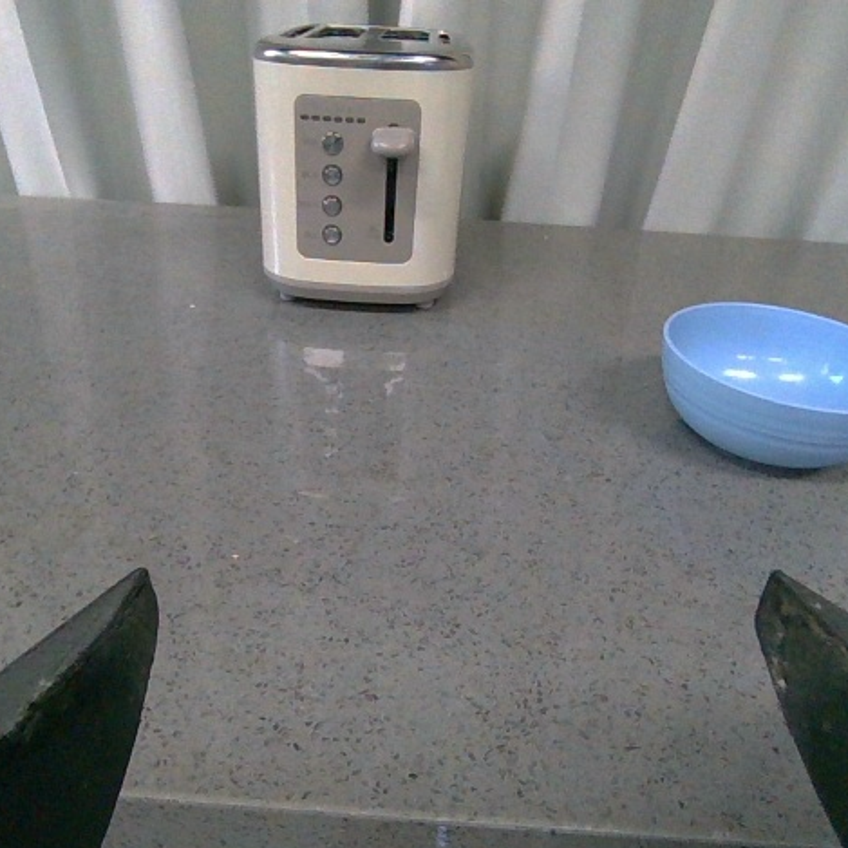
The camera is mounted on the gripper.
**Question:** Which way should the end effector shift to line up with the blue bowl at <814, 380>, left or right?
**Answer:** Right, no doubt.

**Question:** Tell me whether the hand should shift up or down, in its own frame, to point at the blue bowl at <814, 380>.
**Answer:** It's down in the gripper's frame.

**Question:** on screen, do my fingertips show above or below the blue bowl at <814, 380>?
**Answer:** In the image, the fingertips are below the blue bowl at <814, 380>.

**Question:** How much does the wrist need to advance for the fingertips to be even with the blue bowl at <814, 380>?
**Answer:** Around 31.3 cm to go.

